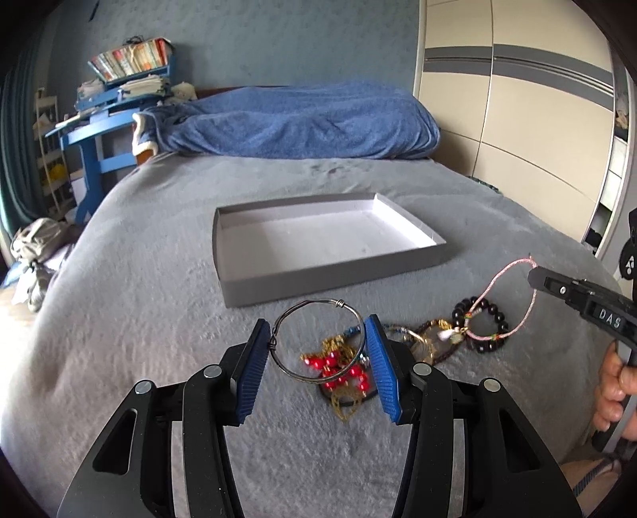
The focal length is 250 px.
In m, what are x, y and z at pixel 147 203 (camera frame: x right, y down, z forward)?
(-0.373, -0.129, 0.428)

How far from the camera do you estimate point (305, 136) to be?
894 millimetres

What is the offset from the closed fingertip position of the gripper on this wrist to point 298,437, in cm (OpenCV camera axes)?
(-1.4, 8.4, 0.6)

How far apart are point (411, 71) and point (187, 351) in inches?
92.35

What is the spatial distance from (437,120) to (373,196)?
1.674 m

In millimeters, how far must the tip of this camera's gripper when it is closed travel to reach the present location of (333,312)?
112

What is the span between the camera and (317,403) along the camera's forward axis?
160 millimetres

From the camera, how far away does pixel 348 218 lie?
413 millimetres

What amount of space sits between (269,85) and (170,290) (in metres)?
1.684

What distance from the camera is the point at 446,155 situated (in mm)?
1534

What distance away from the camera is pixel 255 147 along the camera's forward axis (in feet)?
2.828

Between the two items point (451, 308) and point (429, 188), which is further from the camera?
point (429, 188)

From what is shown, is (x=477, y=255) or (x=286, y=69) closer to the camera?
(x=477, y=255)

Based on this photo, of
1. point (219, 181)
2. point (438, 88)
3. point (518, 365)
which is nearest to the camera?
point (518, 365)

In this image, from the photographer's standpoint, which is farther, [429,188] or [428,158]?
[428,158]

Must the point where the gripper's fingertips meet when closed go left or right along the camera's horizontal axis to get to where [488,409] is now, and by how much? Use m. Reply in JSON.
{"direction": "right", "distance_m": 0.051}

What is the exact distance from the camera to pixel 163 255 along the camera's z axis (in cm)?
29.3

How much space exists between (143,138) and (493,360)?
1.135 m

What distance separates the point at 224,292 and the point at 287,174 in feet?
1.593

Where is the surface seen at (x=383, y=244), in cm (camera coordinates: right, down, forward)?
(9.6, -2.7, 35.2)

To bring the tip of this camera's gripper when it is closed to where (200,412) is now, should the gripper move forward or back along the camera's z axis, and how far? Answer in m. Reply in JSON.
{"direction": "back", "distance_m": 0.077}

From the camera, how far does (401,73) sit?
59.29 inches

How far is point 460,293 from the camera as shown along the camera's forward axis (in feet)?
0.892

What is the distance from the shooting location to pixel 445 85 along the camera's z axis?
4.306ft

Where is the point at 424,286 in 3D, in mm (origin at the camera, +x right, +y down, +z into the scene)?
(130, 29, 280)

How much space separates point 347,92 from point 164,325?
129.7 cm

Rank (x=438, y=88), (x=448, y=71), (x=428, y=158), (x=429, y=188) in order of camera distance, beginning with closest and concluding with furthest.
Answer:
(x=429, y=188) → (x=428, y=158) → (x=448, y=71) → (x=438, y=88)
